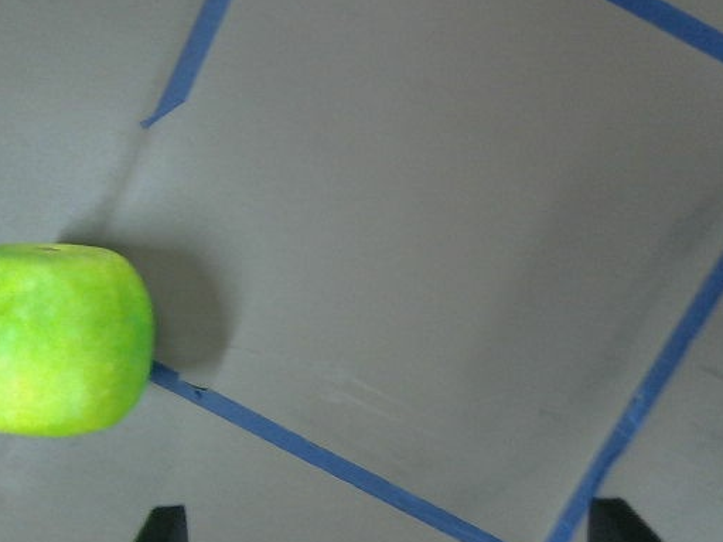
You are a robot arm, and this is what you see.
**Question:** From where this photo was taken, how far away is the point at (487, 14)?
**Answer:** approx. 27.2 centimetres

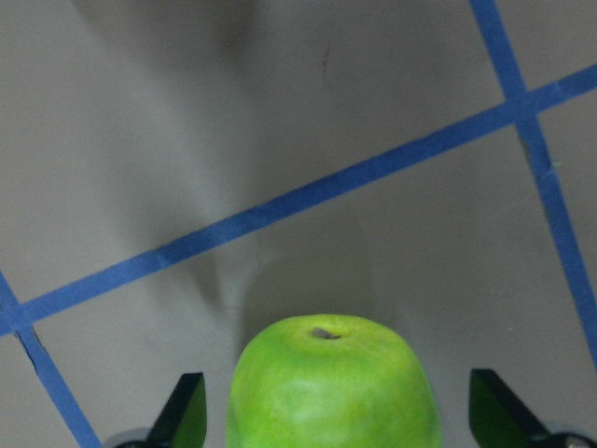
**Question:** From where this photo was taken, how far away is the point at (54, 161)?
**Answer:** approx. 18.2 centimetres

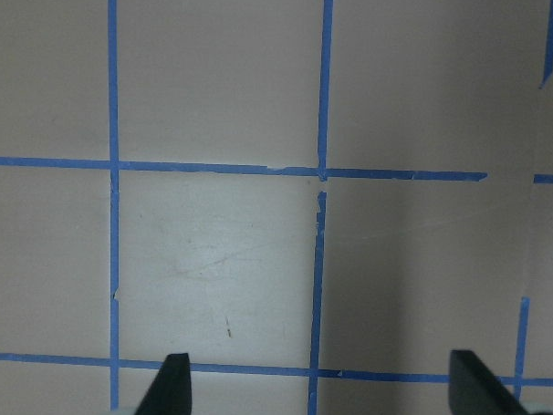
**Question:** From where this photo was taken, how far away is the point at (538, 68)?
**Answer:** approx. 45.5 centimetres

